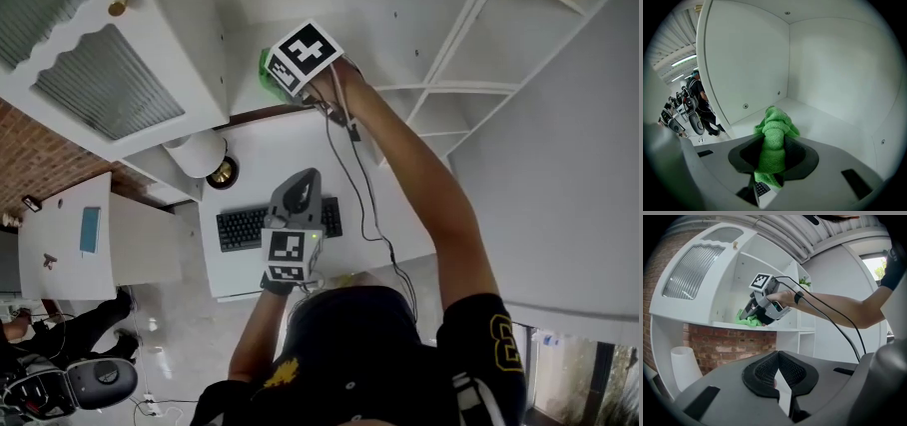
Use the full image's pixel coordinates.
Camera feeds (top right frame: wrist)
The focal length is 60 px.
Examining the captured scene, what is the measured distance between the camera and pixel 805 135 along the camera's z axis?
121mm

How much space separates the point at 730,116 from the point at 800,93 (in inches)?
9.53

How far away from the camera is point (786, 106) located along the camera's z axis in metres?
0.211

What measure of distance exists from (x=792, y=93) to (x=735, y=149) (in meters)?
0.244

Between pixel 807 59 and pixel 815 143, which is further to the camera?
pixel 807 59

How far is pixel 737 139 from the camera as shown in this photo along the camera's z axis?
70 millimetres

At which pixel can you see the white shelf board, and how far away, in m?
(828, 120), 0.149 m

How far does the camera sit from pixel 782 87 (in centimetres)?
23.5

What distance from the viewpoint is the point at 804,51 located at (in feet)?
0.519

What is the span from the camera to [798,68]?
0.655ft

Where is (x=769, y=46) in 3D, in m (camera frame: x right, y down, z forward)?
(-0.017, -0.176, 0.148)

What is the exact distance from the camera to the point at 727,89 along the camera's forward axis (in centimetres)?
12.5

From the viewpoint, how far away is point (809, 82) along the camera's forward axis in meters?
0.191

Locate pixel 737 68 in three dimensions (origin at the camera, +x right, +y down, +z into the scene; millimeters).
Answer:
(-90, -85, 122)

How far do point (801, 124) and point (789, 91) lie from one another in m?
0.152

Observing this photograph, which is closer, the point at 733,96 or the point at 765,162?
the point at 765,162

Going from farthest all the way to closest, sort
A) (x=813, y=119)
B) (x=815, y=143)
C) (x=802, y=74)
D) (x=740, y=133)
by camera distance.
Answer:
1. (x=802, y=74)
2. (x=813, y=119)
3. (x=740, y=133)
4. (x=815, y=143)

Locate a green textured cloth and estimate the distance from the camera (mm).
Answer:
(775, 132), 93 mm

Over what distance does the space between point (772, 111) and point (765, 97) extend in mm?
100
